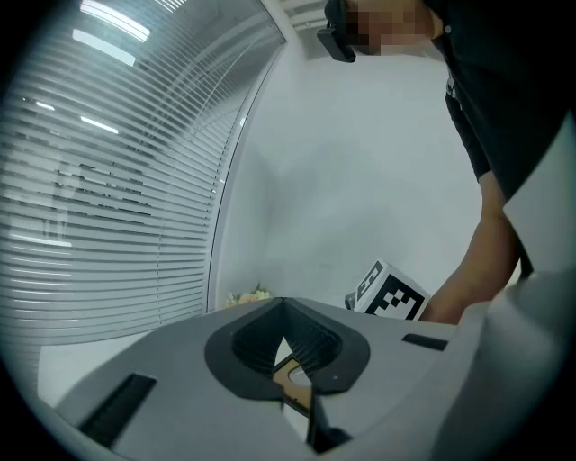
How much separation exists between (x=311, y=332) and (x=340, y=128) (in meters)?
0.79

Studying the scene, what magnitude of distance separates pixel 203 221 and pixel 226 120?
37.1cm

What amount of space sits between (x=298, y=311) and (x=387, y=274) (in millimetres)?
104

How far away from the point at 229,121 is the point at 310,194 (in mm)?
443

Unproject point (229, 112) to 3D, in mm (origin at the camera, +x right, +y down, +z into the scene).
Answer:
(-214, -436, 382)

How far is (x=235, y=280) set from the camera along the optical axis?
1.695 ft

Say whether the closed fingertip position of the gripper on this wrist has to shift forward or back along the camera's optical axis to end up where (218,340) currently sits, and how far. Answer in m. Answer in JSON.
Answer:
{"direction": "back", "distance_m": 0.062}

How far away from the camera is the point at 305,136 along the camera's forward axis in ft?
2.03

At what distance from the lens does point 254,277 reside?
630mm

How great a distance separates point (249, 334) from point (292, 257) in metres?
0.55

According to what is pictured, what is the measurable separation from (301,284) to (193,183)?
568 mm

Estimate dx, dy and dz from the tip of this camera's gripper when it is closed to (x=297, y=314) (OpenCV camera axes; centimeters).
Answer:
(-0.1, 0.3, -2.8)

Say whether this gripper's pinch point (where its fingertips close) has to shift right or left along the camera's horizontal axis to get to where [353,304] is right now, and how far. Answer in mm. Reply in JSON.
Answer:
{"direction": "right", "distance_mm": 85}

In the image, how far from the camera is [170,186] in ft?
0.93

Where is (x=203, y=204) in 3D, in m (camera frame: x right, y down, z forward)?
(-0.261, -0.081, 0.383)

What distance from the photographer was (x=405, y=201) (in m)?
0.44

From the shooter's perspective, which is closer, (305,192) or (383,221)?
(383,221)

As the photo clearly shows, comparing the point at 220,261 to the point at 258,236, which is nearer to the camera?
the point at 220,261

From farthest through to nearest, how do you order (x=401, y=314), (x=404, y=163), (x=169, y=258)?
(x=404, y=163), (x=169, y=258), (x=401, y=314)

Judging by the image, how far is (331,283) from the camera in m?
0.53

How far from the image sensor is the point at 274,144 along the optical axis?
62.8cm

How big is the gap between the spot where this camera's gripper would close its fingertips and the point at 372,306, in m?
0.08

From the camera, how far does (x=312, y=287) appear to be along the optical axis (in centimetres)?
56.4

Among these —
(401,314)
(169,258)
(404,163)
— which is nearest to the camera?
(401,314)

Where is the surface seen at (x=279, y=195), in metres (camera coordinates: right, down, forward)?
(-0.039, -0.172, 0.656)

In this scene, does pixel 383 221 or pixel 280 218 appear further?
pixel 280 218

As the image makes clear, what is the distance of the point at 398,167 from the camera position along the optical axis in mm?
451
